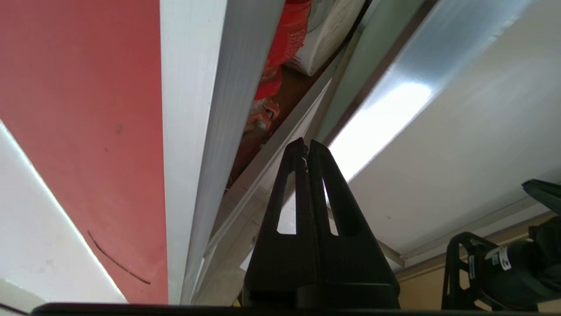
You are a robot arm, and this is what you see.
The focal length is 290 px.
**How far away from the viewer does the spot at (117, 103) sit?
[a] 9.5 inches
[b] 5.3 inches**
b

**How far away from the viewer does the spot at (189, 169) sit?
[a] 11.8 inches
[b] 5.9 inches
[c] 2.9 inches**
b

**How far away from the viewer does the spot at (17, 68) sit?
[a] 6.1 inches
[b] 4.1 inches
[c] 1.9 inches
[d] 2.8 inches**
a

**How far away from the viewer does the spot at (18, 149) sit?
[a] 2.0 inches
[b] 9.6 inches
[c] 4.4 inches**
b

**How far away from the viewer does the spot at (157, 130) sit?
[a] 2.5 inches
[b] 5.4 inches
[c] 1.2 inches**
b

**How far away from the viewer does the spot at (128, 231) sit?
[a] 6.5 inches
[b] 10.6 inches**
b

